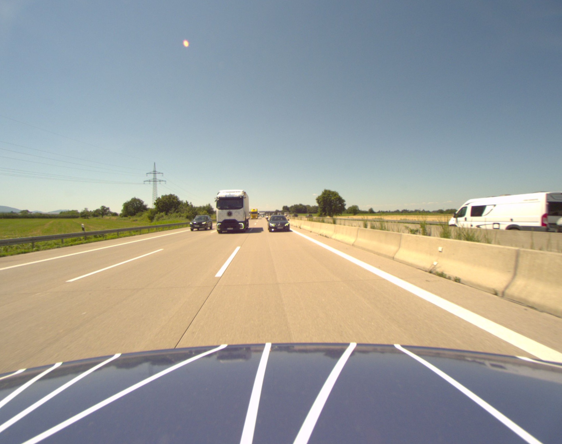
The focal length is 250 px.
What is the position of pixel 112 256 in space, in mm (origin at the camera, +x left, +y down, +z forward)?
(7671, 1539, 10959)

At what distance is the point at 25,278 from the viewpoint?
7.11m

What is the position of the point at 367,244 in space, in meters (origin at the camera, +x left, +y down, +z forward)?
(-3.37, 0.88, 10.22)

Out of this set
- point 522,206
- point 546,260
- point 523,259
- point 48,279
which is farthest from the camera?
point 522,206

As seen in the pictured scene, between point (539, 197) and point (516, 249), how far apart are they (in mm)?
8653

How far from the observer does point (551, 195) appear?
39.4 feet

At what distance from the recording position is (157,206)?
77073mm

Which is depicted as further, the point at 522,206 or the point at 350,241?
the point at 522,206

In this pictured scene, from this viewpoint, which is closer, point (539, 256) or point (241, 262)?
point (539, 256)

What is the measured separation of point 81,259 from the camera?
10222mm

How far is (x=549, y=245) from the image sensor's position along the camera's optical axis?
5957mm

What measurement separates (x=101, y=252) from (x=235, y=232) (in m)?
11.6

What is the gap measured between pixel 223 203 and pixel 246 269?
52.7 ft

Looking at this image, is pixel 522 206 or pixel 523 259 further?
pixel 522 206

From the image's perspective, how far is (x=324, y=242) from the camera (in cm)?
1383

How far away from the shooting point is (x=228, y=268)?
7.77 meters

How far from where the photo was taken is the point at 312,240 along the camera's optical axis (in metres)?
15.2

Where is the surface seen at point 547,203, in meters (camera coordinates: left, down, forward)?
(-12.05, -0.86, 12.06)

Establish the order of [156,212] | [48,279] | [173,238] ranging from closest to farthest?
[48,279] < [173,238] < [156,212]

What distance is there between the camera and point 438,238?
30.9ft

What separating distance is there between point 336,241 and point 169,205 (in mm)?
73014

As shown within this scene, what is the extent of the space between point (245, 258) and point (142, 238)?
13881mm

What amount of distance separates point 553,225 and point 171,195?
80569 millimetres
